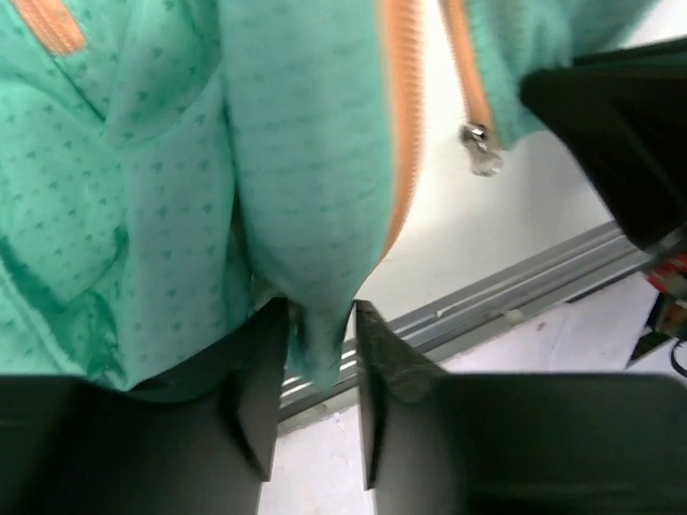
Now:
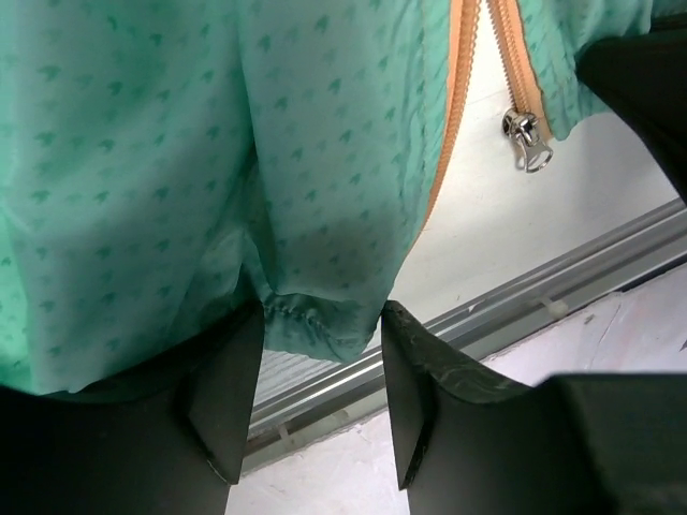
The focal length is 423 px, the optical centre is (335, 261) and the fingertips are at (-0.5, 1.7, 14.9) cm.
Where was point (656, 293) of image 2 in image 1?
[597, 306]
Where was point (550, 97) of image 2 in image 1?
[497, 113]
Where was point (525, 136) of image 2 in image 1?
[478, 144]
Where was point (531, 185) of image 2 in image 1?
[486, 189]
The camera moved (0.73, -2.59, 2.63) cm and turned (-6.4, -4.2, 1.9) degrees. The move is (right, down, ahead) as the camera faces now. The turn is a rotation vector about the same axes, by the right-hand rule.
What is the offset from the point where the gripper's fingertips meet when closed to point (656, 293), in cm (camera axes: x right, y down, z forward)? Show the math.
Match in image 1: (597, 306)
Lens distortion: small
With the camera's turn undone = (597, 306) rotated by (6.4, 4.2, -1.9) degrees = (641, 250)
Shift in y = 250 − 293 = -43 px
Pixels from centre = 250 − 261 = -11 px
Depth = (focal length × move down − pixels from centre × move ahead) / shift = (423 × (-2.59) − (-11) × 2.63) / (-43) = (-1095.57 − (-28.93)) / (-43) = -1066.64 / (-43) = 24.8 cm
Right of the camera ≈ 19.1 cm
Down from the camera ≈ 1.9 cm
Offset = (right, down, depth) − fingertips = (19.1, 1.9, 24.8) − (-0.5, 1.7, 14.9) = (19.6, 0.2, 9.9) cm
Between the fingers? no
